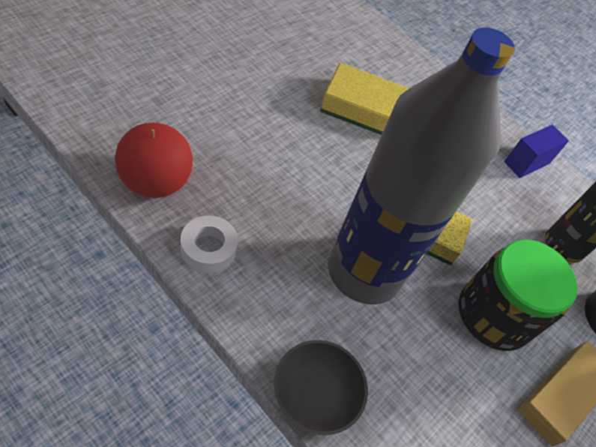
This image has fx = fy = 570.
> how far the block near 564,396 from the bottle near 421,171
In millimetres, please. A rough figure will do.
Somewhere around 300 millimeters.
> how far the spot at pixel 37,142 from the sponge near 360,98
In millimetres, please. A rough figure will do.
Somewhere around 1251 millimeters.
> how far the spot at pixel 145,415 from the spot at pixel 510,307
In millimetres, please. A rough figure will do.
Somewhere around 993 millimeters.
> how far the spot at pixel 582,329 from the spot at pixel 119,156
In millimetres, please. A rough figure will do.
Somewhere around 543 millimeters.
